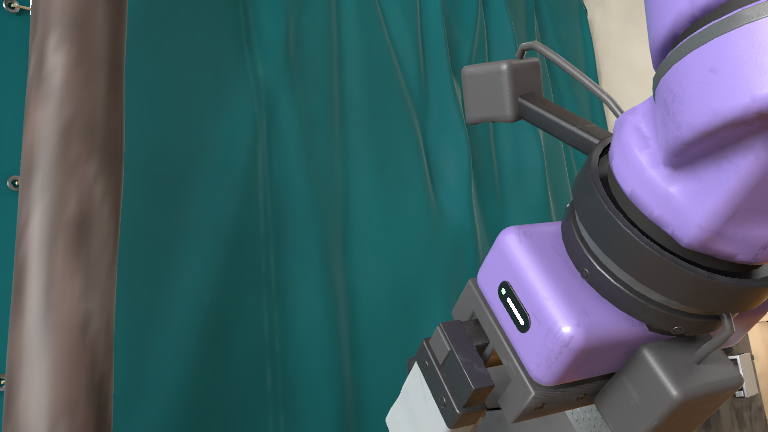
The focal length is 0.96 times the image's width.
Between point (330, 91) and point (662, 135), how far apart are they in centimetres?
153.8

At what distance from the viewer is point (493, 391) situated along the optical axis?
64.3cm

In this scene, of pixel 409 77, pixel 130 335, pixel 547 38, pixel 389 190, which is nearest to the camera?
pixel 130 335

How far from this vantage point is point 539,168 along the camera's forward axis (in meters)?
2.300

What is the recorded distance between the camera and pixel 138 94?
1.314 meters

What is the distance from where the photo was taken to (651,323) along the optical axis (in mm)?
225

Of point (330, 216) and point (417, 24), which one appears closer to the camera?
point (330, 216)

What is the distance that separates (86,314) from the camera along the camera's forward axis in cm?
93.3

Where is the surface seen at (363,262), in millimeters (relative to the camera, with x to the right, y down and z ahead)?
(-47, 107, 1691)

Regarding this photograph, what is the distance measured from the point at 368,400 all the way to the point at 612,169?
56.81 inches

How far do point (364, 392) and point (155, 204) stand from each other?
62.1cm

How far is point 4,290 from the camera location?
1068 mm

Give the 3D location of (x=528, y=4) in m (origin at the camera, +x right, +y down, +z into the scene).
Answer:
(0.509, -0.745, 2.597)

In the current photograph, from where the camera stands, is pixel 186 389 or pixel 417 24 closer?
pixel 186 389

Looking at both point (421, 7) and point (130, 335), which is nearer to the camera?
point (130, 335)

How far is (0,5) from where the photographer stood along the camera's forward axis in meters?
1.159

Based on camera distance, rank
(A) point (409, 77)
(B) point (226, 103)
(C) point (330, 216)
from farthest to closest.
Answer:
(A) point (409, 77), (C) point (330, 216), (B) point (226, 103)

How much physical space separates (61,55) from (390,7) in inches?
44.37

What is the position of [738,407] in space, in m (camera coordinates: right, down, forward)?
(0.378, 0.204, 0.787)

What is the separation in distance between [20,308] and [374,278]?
2.917 feet

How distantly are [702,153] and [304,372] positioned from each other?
1.339 metres

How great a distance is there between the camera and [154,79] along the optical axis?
1.351m

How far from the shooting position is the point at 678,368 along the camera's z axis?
231mm
